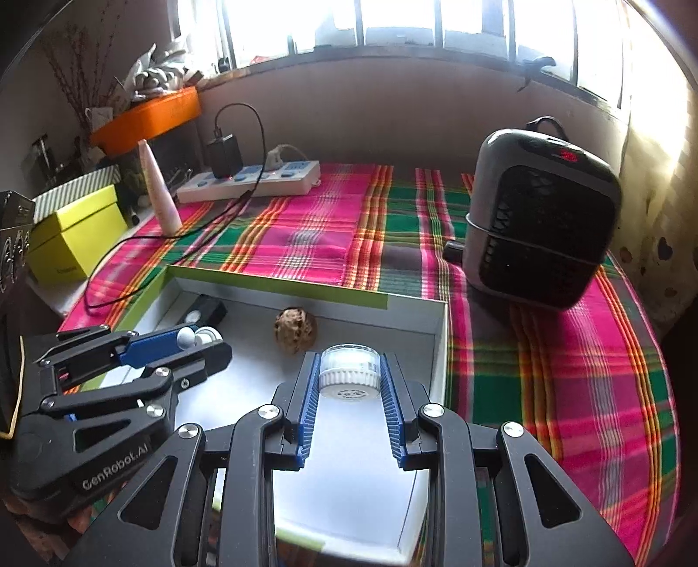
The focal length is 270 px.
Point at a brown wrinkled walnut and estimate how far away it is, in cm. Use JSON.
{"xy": [294, 327], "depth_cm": 16.5}
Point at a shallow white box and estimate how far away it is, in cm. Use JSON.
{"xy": [352, 504], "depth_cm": 11.0}
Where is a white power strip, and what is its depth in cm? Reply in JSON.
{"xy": [296, 178], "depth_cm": 33.5}
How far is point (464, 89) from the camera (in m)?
0.332
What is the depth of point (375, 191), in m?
0.341
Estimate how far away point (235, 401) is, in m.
0.157
